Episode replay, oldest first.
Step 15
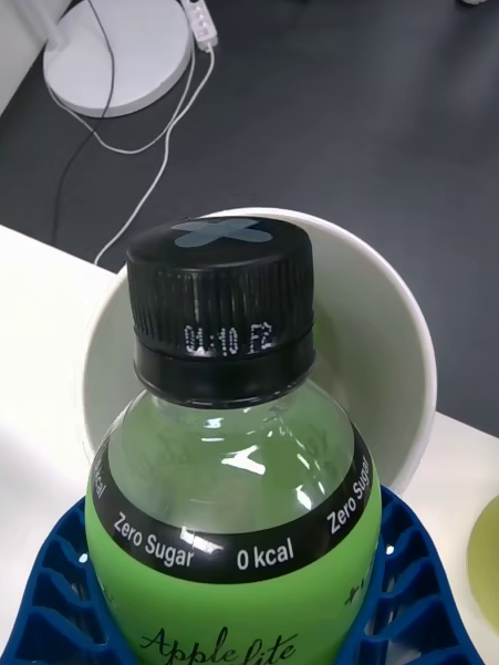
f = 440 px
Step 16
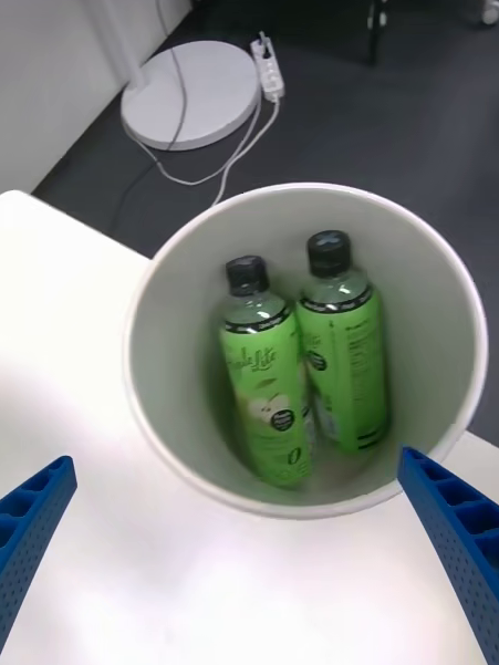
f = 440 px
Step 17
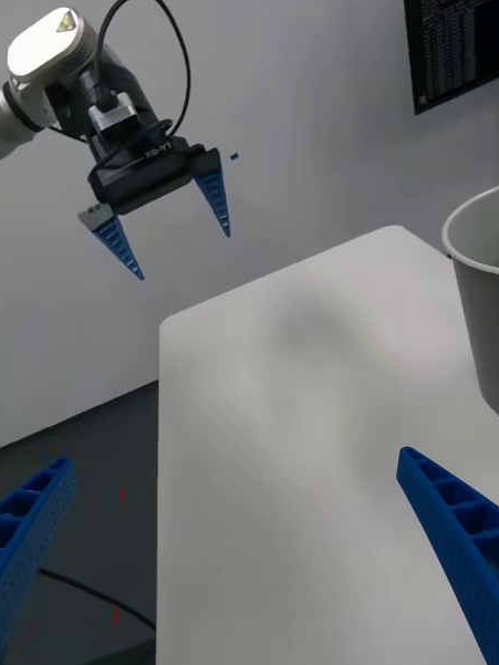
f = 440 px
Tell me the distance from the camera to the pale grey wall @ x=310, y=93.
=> About 5.3ft.
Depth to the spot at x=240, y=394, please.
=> Its depth is about 2.4ft.
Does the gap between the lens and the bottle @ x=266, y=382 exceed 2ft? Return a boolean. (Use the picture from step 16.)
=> False
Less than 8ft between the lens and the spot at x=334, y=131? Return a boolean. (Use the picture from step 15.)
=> True
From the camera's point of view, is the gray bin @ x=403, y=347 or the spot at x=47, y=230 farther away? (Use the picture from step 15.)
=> Looks like the spot at x=47, y=230.
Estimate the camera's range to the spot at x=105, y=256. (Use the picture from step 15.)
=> Maybe 4.5ft.
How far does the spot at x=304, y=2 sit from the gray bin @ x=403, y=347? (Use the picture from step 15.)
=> Around 5.8ft, point to point.
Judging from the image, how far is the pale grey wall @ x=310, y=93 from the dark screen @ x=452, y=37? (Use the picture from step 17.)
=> 1.6ft
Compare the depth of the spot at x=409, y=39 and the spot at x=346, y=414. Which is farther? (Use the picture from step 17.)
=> That would be the spot at x=409, y=39.
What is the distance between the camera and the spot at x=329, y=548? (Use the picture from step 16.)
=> Somewhere near 1.3ft.
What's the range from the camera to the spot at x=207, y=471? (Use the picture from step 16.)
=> Roughly 0.9ft from the viewpoint.
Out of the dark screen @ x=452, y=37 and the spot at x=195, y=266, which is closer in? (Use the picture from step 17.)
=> Going with the dark screen @ x=452, y=37.
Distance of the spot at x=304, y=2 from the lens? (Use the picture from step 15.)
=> Roughly 5.2ft.
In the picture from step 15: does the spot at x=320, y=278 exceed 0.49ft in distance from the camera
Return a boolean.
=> True
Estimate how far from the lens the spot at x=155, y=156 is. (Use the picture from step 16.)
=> Close to 5.4ft.
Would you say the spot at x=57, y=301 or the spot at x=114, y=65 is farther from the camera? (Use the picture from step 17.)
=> The spot at x=57, y=301 sits farther back.
